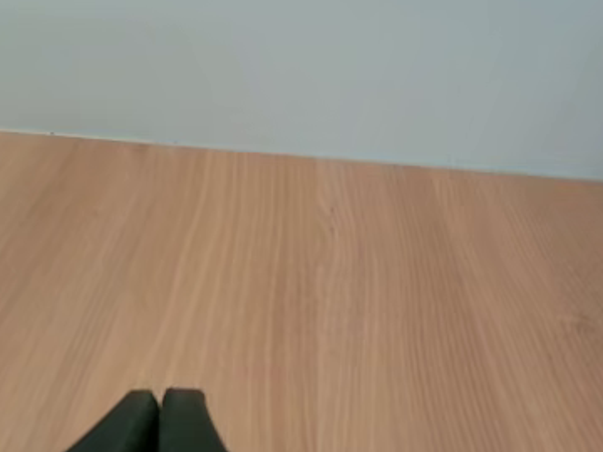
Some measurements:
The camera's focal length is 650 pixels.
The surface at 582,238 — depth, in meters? Maybe 0.430m.
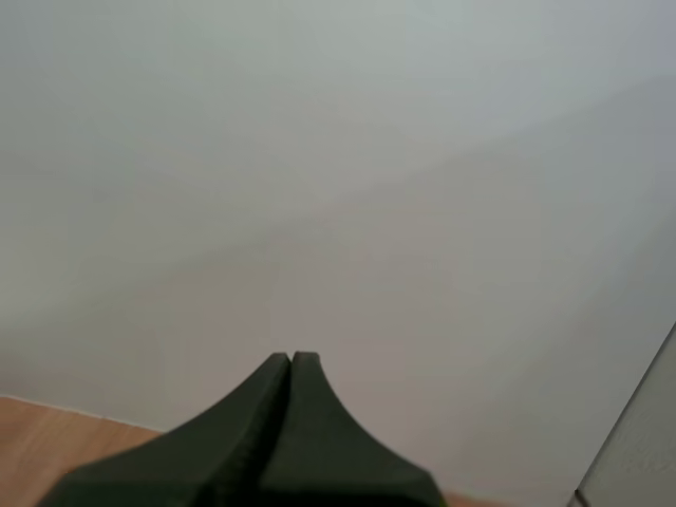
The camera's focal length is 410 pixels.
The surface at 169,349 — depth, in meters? Maybe 0.453m.
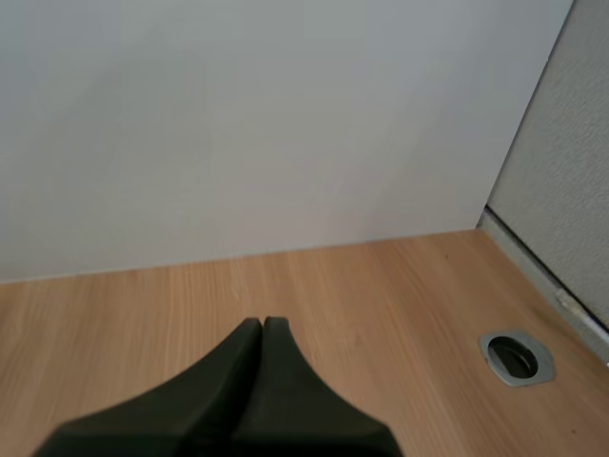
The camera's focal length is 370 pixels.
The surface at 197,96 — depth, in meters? Maybe 0.377m.
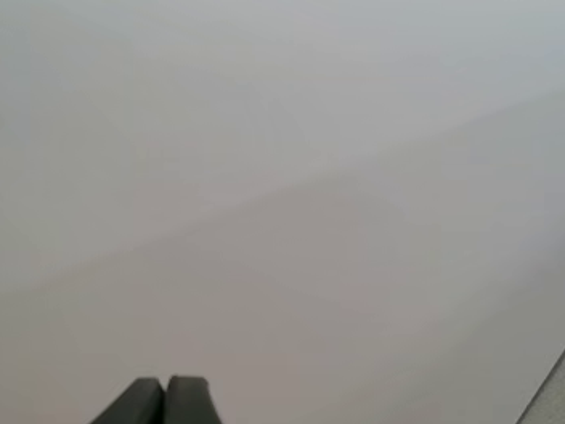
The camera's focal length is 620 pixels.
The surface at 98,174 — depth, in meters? Maybe 0.449m.
